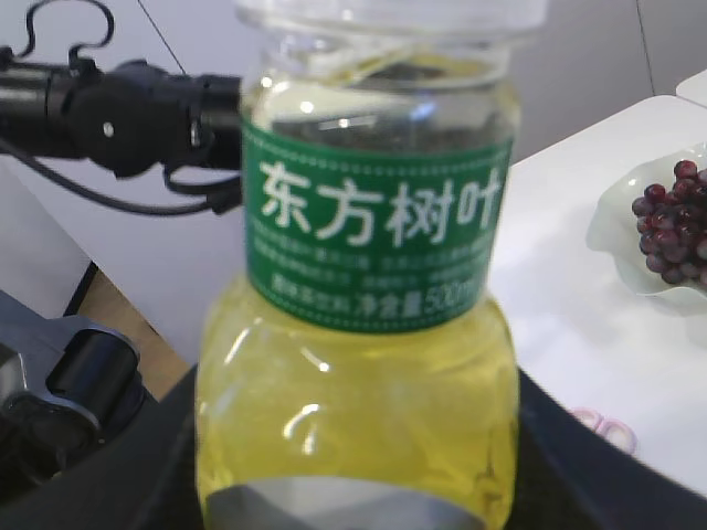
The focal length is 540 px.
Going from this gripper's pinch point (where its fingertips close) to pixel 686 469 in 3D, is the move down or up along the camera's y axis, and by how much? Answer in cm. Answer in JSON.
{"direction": "down", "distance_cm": 12.7}

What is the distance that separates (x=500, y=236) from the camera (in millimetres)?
674

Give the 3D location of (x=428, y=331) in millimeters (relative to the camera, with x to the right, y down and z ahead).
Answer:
(11, 13, 81)

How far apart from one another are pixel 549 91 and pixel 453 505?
3.747 ft

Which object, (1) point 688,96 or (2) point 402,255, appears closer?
(2) point 402,255

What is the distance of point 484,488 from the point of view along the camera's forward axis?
3.31 inches

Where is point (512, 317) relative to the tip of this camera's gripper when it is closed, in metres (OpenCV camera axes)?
(0.161, 0.050, 0.436)

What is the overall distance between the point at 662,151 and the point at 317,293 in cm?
70.7

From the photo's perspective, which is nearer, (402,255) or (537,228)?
(402,255)

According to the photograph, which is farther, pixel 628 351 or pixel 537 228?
pixel 537 228

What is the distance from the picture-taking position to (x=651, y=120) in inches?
28.67

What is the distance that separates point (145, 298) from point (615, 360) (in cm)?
117.0

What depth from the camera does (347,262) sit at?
2.82 inches

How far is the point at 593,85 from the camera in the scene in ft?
3.649

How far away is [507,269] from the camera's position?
2.031 feet

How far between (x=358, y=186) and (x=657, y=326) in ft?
1.594

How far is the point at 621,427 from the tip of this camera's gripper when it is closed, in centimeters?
37.3

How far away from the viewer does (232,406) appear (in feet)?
0.273

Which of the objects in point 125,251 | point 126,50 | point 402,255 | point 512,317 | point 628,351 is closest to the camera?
point 402,255

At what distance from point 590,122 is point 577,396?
852 mm

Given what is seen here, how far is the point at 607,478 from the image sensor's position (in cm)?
7.0

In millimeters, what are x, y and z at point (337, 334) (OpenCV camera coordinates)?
(-3, 13, 78)

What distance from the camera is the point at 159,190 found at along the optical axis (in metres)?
1.183

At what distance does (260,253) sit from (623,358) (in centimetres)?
45.9

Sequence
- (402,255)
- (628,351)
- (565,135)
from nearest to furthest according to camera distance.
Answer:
(402,255), (628,351), (565,135)

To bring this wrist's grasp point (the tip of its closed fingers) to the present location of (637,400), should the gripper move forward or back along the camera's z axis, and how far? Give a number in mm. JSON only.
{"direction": "forward", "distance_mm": 303}

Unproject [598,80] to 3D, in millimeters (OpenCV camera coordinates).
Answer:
(492, -333, 1109)
